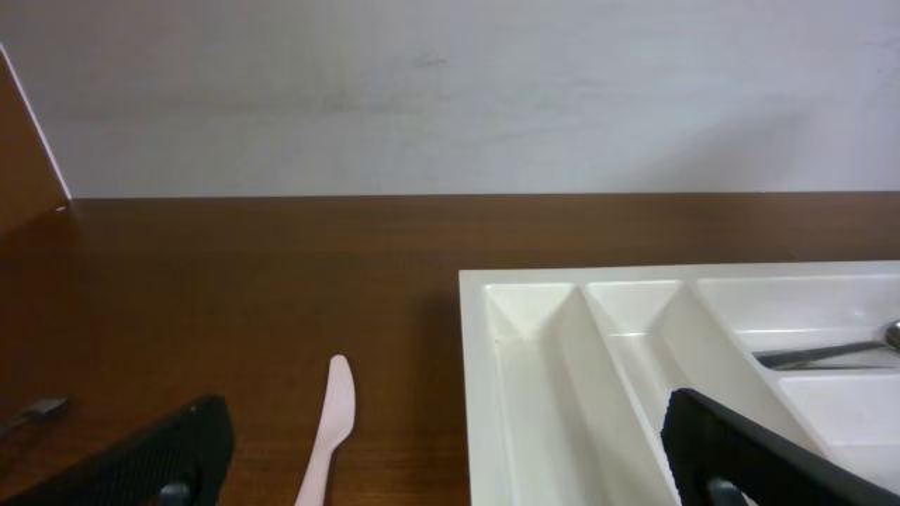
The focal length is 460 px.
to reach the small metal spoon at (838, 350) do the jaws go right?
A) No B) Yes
B
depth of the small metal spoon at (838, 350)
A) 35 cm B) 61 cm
A
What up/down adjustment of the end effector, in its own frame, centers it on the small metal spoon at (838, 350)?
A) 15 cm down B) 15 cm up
A
